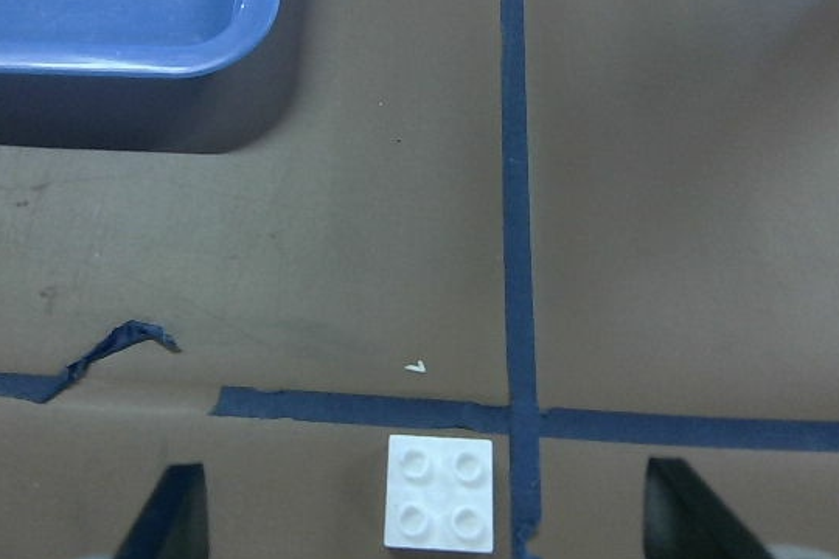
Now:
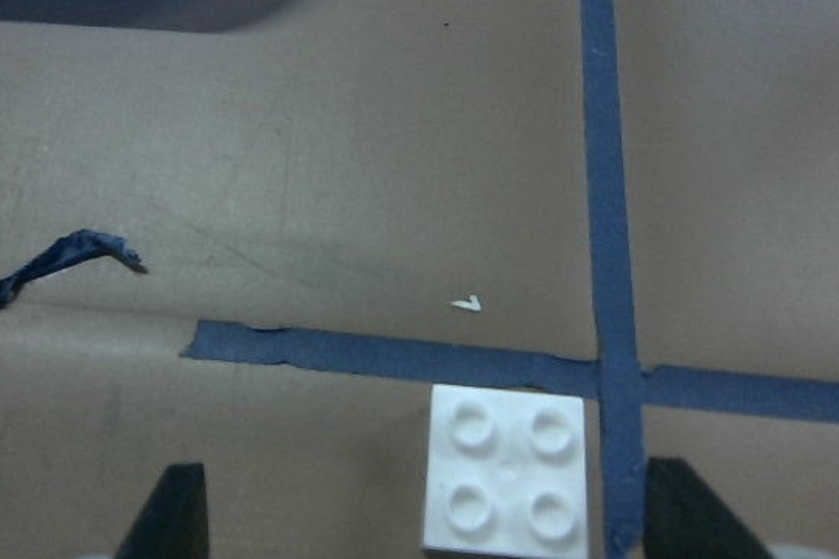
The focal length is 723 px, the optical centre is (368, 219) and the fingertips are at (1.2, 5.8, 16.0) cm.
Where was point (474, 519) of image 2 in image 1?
[417, 527]
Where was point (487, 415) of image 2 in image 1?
[425, 457]
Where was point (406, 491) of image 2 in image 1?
[373, 506]
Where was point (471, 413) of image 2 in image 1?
[415, 455]
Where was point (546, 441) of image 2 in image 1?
[465, 473]
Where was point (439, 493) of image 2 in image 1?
[394, 510]
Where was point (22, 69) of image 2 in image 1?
[72, 189]
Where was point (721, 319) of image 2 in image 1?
[599, 371]
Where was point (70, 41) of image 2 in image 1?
[108, 164]
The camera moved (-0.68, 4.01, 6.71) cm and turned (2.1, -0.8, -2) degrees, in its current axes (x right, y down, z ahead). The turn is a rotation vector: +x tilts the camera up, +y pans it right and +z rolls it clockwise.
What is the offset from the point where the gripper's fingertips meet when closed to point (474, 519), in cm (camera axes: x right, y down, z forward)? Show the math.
Same point in image 1: (417, 527)
Lens distortion: small
Without the rotation = (417, 527) rotated by (-2.1, 0.8, 2) degrees = (417, 561)
Parallax in x = 417 - 474 = -57 px
Pixels from centre = 417 - 368 = 49 px
Depth = (focal length * move right - pixels from centre * move ahead) / parallax = (723 * (-0.68) - 49 * 6.71) / (-57) = (-491.64 - 328.79) / (-57) = -820.43 / (-57) = 14.4 cm
Right of the camera = (x - centre x) * depth / focal length = (474 - 368) * 14.4 / 723 = 2.1 cm
Down from the camera = (y - centre y) * depth / focal length = (519 - 219) * 14.4 / 723 = 6.0 cm
Offset = (right, down, depth) - fingertips = (2.1, 6.0, 14.4) - (1.2, 5.8, 16.0) = (0.9, 0.2, -1.6) cm
Is that point where the fingertips would close? yes
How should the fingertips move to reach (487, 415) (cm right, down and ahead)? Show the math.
Same point in image 1: (425, 457)
Lens distortion: small
Without the rotation = (425, 457) rotated by (-2.1, 0.8, 2) degrees = (427, 489)
Parallax in y = 489 - 415 = 74 px
Pixels from centre = 489 - 219 = 270 px
Depth = (focal length * move down - pixels from centre * move ahead) / parallax = (723 * 4.01 - 270 * 6.71) / 74 = (2899.23 - 1811.7) / 74 = 1087.53 / 74 = 14.7 cm
Right of the camera = (x - centre x) * depth / focal length = (487 - 368) * 14.7 / 723 = 2.4 cm
Down from the camera = (y - centre y) * depth / focal length = (415 - 219) * 14.7 / 723 = 4.0 cm
Offset = (right, down, depth) - fingertips = (2.4, 4.0, 14.7) - (1.2, 5.8, 16.0) = (1.2, -1.8, -1.3) cm
Is that point where the fingertips would close? no
